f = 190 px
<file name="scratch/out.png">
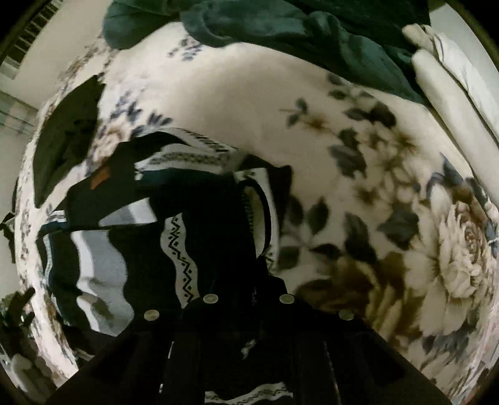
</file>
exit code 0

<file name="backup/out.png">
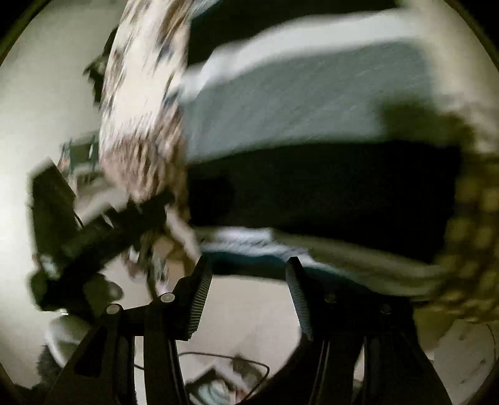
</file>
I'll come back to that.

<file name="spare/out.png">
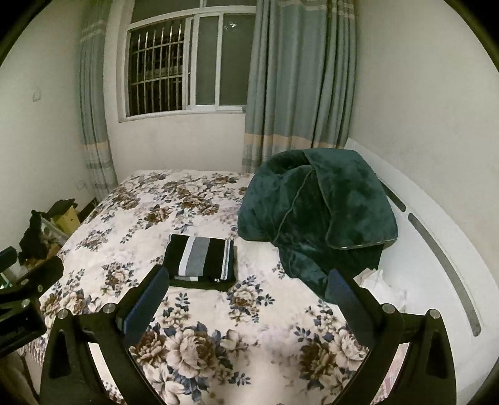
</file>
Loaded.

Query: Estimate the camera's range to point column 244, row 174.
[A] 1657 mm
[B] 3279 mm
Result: [A] 1657 mm
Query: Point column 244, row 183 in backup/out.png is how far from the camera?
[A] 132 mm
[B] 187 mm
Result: [B] 187 mm
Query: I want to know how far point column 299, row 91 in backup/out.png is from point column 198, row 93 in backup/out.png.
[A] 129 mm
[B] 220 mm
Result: [A] 129 mm
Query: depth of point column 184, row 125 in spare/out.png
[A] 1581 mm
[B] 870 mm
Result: [A] 1581 mm
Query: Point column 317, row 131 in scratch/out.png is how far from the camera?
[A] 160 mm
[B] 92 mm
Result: [A] 160 mm
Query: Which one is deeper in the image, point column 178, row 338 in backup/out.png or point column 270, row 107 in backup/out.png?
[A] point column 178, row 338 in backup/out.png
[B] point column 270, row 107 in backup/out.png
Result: [B] point column 270, row 107 in backup/out.png
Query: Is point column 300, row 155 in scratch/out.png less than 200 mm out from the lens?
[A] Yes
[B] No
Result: [A] Yes
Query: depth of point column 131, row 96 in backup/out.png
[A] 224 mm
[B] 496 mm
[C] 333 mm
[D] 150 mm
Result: [C] 333 mm
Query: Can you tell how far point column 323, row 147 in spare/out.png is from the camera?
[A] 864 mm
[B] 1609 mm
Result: [B] 1609 mm
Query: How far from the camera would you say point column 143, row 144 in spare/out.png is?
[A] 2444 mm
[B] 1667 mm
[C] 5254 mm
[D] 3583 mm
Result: [B] 1667 mm
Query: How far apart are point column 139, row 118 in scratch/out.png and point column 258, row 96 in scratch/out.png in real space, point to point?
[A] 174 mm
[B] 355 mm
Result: [A] 174 mm
